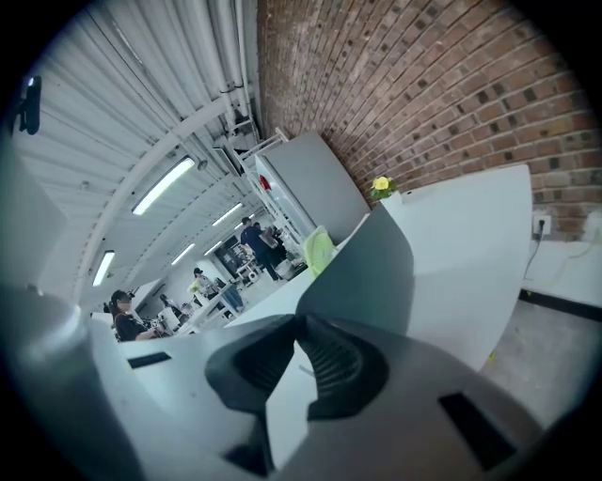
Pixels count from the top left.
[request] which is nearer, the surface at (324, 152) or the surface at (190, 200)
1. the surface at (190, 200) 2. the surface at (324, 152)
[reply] 2
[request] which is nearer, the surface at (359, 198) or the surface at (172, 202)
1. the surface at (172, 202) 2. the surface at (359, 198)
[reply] 2
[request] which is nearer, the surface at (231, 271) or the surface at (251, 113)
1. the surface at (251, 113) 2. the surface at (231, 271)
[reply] 1
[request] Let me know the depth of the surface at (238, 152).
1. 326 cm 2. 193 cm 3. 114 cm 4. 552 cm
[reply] 2
